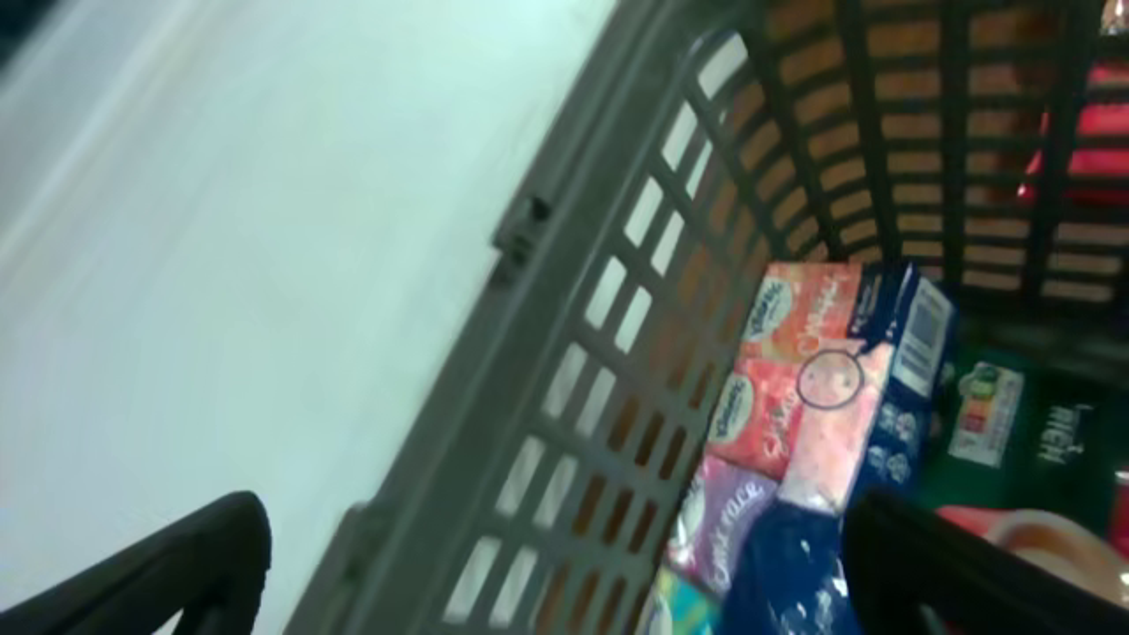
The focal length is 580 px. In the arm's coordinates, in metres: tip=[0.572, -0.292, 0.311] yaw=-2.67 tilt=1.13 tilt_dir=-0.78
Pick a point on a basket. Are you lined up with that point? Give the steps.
Basket: at (794, 129)
Where the gripper would land if lowered vertically: (813, 620)
Gap right in the picture ≈ 0.048 m, after correcting for the viewing angle (in raw pixels, the point is left of the landing spot)
Gap up in the picture ≈ 0.197 m
Picture right, in the arm's axes = (cos(yaw), sin(yaw)) = (cos(-2.67), sin(-2.67)) = (-0.891, -0.454)
Picture up, in the arm's axes = (-sin(yaw), cos(yaw)) = (0.454, -0.891)
Move = gap right × picture right + gap up × picture up = 0.048 × (-0.891, -0.454) + 0.197 × (0.454, -0.891) = (0.047, -0.197) m
Goal = tip + move = (0.572, -0.292) + (0.047, -0.197) = (0.619, -0.489) m
Length of the move = √(0.047² + (-0.197)²) = 0.203 m
Lined up (within 0.02 m)? 0.203 ≥ 0.02, so no
